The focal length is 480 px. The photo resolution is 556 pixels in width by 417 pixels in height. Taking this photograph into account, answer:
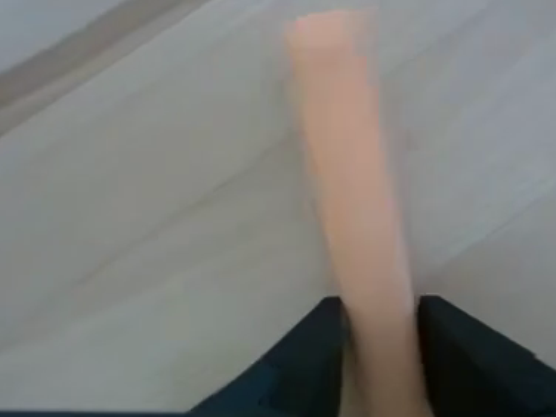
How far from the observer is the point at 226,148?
0.13 meters

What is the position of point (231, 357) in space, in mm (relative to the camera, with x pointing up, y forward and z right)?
(-35, 113, -11)

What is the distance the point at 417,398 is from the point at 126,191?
8.8cm

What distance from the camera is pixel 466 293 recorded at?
110 millimetres

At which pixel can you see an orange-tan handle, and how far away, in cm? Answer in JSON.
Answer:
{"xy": [354, 197], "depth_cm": 11.1}

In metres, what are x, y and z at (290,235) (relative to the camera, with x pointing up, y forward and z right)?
(-0.007, 0.115, 0.003)

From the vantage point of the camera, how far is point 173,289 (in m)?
0.12

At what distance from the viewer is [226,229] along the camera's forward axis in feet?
0.39

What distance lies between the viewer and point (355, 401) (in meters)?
0.10

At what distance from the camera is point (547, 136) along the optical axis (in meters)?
0.11

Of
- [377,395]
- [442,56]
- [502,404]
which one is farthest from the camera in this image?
[442,56]

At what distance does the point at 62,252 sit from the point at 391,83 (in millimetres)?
95

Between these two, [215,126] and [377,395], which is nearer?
[377,395]

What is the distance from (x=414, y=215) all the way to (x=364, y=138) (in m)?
0.02

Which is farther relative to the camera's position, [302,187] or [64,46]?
[64,46]

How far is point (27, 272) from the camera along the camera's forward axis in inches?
5.12

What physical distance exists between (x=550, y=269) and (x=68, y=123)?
130mm

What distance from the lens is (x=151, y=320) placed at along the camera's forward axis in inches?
4.80
